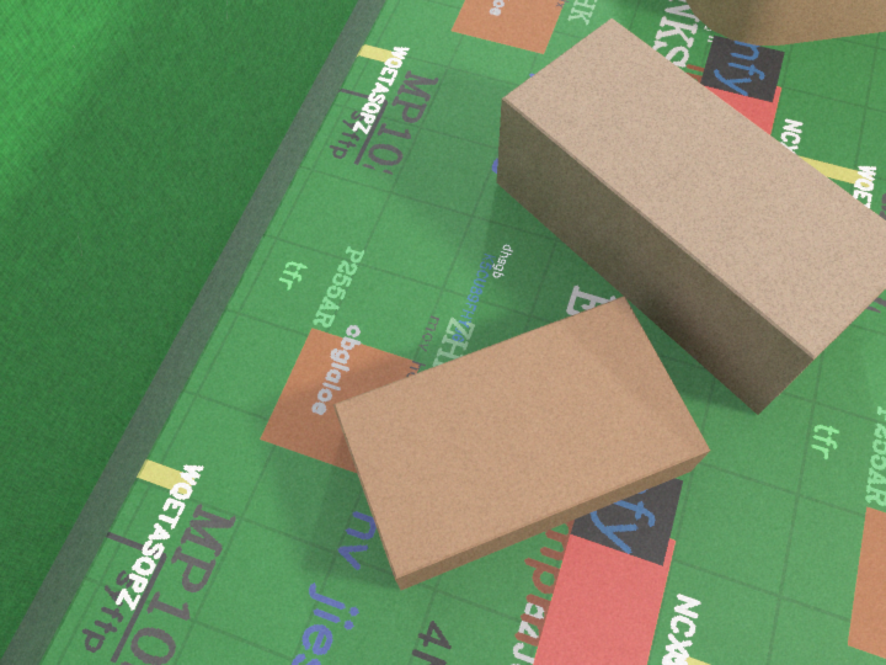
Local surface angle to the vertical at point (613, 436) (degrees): 90
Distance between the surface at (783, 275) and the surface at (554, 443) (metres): 0.099
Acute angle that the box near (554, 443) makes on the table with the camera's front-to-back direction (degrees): 71
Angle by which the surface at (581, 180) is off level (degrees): 90
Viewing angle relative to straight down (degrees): 25
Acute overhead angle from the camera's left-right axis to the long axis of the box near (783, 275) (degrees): 48
